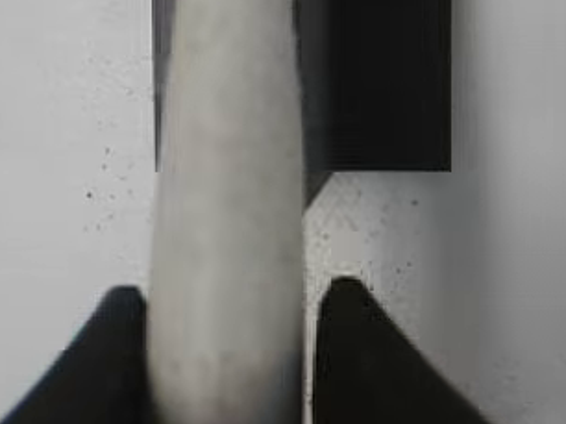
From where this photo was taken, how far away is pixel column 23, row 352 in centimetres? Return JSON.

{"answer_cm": 25.4}

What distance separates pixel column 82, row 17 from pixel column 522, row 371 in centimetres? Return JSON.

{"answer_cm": 14.9}

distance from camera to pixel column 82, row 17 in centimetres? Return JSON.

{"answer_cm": 24.2}

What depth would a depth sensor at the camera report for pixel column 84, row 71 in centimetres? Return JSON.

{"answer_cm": 24.3}

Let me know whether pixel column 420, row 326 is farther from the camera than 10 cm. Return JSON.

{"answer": true}

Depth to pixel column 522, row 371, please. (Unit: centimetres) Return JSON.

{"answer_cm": 24.1}

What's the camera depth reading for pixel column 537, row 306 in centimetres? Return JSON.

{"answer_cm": 23.9}

